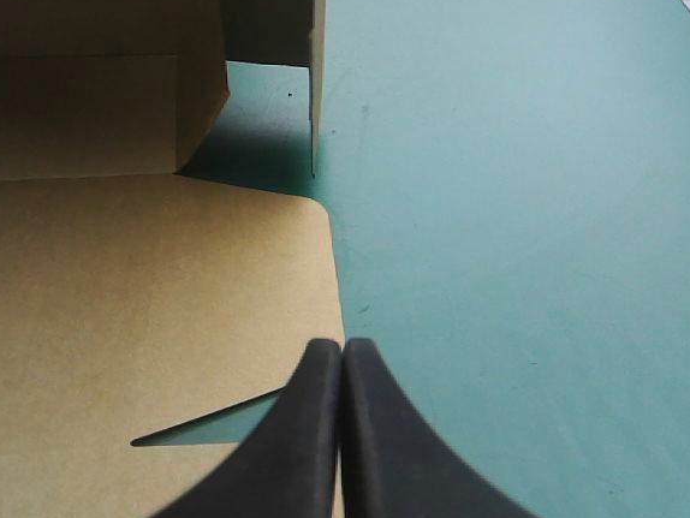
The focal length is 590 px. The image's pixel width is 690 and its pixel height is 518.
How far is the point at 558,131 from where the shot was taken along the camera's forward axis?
0.44 m

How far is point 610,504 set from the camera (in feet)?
0.86

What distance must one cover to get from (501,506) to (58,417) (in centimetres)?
25.5

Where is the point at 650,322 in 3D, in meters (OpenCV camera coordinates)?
(0.164, 0.034, 0.327)

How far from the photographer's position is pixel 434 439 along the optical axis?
0.09 m

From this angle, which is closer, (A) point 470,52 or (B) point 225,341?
(B) point 225,341

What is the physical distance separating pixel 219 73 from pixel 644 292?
11.01 inches

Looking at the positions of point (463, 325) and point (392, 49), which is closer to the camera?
point (463, 325)

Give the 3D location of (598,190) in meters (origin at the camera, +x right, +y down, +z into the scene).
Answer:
(0.167, -0.046, 0.396)

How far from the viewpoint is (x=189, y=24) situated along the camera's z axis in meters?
0.43

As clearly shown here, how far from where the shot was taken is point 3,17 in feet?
1.36

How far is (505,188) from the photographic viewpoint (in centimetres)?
39.4

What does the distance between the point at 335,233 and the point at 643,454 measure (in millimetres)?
192

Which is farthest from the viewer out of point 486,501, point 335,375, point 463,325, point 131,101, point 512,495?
point 131,101

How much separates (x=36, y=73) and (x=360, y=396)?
452 mm

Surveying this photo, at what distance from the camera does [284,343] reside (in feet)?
1.00

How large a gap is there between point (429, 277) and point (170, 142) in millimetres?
201

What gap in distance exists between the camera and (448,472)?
7.6 cm

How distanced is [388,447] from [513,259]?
288 millimetres

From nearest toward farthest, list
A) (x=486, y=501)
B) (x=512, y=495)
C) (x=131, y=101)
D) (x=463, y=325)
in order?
(x=486, y=501), (x=512, y=495), (x=463, y=325), (x=131, y=101)

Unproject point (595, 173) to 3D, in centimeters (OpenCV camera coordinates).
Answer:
(17.0, -5.8, 40.7)

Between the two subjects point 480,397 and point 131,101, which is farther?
point 131,101

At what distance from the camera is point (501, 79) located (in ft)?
1.58
